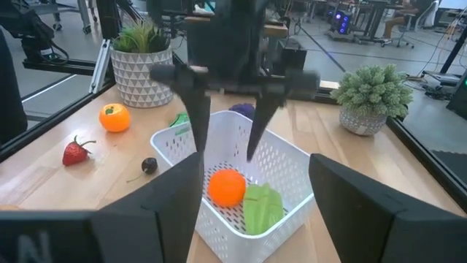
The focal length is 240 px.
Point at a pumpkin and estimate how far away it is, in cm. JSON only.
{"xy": [114, 115], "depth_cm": 43.5}
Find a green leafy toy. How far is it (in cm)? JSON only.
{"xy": [263, 208], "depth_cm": 27.9}
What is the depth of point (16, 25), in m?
0.64
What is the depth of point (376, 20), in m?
4.42
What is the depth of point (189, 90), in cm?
26.1
